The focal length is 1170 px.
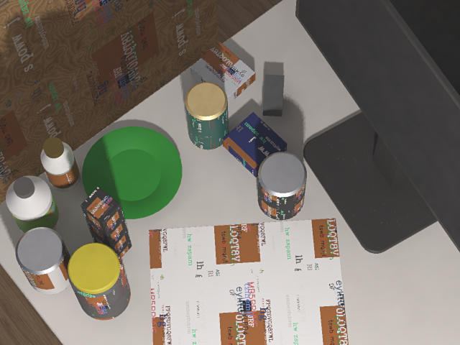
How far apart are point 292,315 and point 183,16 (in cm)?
101.3

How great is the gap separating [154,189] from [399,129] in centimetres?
43.1

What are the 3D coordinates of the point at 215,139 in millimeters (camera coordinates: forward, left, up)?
(1867, 24, 52)

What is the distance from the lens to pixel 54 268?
67.61 inches

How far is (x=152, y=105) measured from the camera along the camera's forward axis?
193.6 centimetres

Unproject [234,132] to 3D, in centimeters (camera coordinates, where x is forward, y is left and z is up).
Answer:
(188.3, -0.8, 6.4)

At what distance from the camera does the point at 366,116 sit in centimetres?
176.4

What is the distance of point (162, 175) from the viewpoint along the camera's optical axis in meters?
1.882

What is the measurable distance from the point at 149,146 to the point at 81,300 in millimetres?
306

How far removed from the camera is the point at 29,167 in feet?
8.749

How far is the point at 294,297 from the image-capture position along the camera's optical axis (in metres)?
1.806

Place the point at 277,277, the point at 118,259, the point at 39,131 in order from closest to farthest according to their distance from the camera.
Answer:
the point at 118,259 < the point at 277,277 < the point at 39,131

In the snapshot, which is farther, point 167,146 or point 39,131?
point 39,131

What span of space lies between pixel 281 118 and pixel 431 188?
0.350m

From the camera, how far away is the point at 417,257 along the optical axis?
1.828 meters

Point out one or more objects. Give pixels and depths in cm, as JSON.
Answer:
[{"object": "can", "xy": [44, 259], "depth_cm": 172.0}, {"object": "block", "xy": [273, 95], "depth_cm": 191.1}]

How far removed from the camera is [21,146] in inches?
100.77

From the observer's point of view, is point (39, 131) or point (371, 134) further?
point (39, 131)
